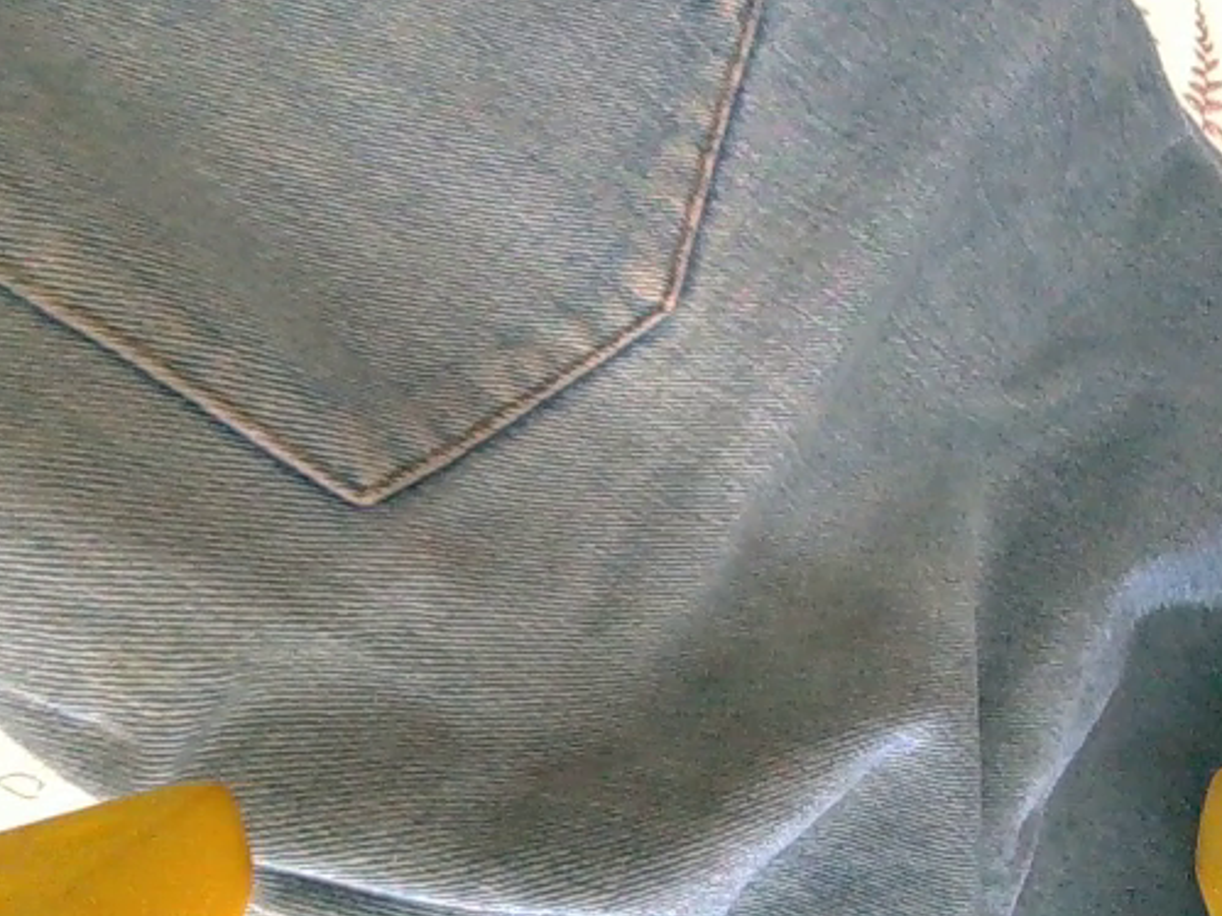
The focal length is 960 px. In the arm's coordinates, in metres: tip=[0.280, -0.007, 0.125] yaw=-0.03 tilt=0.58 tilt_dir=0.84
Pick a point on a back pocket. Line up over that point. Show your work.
Back pocket: at (356, 155)
Going straight down, the gripper lands at: (549, 677)
Error right in the image ≈ -0.027 m
Error up in the image ≈ 0.089 m
Image right, in the arm's axes = (cos(yaw), sin(yaw)) = (cos(-0.03), sin(-0.03)) = (1.000, -0.030)
Image up, in the arm's axes = (-sin(yaw), cos(yaw)) = (0.030, 1.000)
Move = error right · image right + error up · image up = -0.027 · (1.000, -0.030) + 0.089 · (0.030, 1.000) = (-0.024, 0.090) m
Target = tip + move = (0.280, -0.007) + (-0.024, 0.090) = (0.256, 0.083) m
Length of the move = √((-0.024)² + 0.090²) = 0.093 m
Lined up to begin with (within 0.02 m)? 0.093 ≥ 0.02, so no
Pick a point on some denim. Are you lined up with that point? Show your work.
Denim: at (650, 400)
Going straight down, the gripper lands at: (549, 677)
Error right in the image ≈ 0.025 m
Error up in the image ≈ 0.047 m
Image right, in the arm's axes = (cos(yaw), sin(yaw)) = (cos(-0.03), sin(-0.03)) = (1.000, -0.030)
Image up, in the arm's axes = (-sin(yaw), cos(yaw)) = (0.030, 1.000)
Move = error right · image right + error up · image up = 0.025 · (1.000, -0.030) + 0.047 · (0.030, 1.000) = (0.026, 0.046) m
Target = tip + move = (0.280, -0.007) + (0.026, 0.046) = (0.306, 0.039) m
Length of the move = √(0.026² + 0.046²) = 0.053 m
Lined up (within 0.02 m)? 0.053 ≥ 0.02, so no
